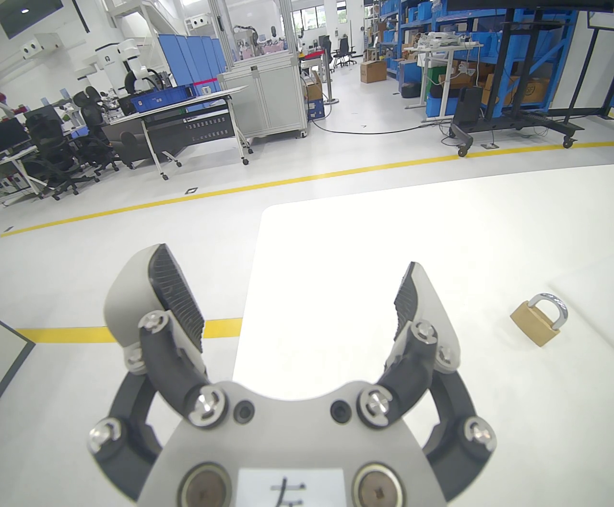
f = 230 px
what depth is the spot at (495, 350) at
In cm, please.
Roughly 25.0 cm.
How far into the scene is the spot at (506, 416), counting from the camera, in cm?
Roughly 20.7 cm.
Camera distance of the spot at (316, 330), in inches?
Roughly 12.0 in.
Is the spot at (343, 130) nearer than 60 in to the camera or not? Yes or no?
No.
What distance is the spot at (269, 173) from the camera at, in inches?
Roughly 95.2 in.
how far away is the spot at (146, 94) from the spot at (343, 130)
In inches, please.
Roughly 92.0 in.
